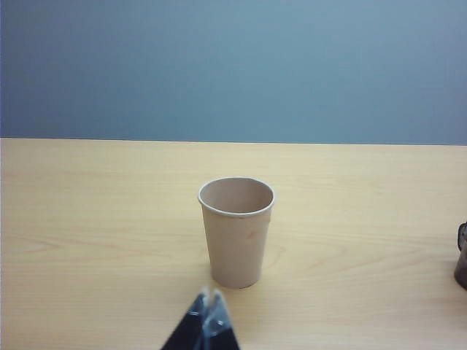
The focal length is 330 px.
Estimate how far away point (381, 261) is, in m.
0.369
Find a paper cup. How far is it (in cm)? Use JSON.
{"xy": [235, 233], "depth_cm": 28.9}
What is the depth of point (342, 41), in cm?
63.6
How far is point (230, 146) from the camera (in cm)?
70.1
